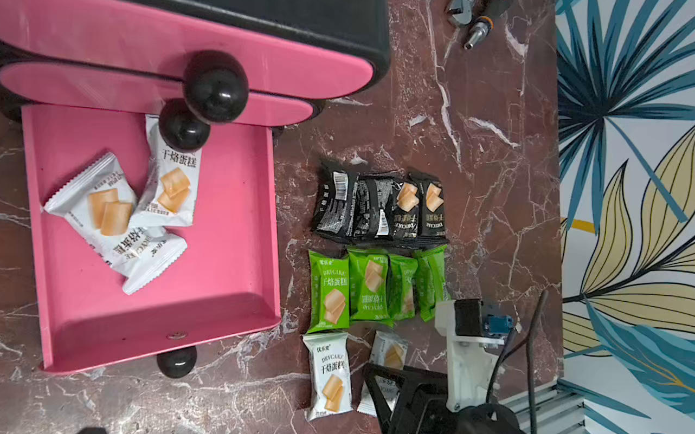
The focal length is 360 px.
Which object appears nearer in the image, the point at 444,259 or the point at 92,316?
the point at 92,316

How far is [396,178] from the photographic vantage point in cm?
43.0

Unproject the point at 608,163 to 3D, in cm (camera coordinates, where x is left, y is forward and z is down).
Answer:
(-43.4, 72.2, -8.3)

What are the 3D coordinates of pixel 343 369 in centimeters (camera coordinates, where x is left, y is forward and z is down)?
(0.6, 37.3, 14.7)

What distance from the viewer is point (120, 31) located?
0.131 m

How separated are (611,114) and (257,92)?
0.715m

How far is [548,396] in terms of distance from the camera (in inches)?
27.24

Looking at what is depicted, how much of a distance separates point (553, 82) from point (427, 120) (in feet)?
1.151

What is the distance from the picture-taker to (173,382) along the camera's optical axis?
0.280 metres

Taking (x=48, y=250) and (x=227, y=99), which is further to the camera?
(x=48, y=250)

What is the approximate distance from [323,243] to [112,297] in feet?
0.681

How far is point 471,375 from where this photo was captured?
0.339 metres

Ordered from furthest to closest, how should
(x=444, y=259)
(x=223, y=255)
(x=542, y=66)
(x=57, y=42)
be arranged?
1. (x=542, y=66)
2. (x=444, y=259)
3. (x=223, y=255)
4. (x=57, y=42)

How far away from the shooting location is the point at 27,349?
0.217 meters

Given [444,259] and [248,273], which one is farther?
[444,259]

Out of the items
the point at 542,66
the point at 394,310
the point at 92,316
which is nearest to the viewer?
the point at 92,316

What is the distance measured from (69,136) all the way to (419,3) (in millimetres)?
447

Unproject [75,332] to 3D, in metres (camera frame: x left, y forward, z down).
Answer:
(0.198, 0.230, 0.079)

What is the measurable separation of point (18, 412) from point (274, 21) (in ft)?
0.953

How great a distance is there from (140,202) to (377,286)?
0.834ft

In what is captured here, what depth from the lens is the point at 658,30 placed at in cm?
68.5

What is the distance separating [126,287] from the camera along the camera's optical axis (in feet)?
0.811

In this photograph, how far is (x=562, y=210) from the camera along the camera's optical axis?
2.537 ft
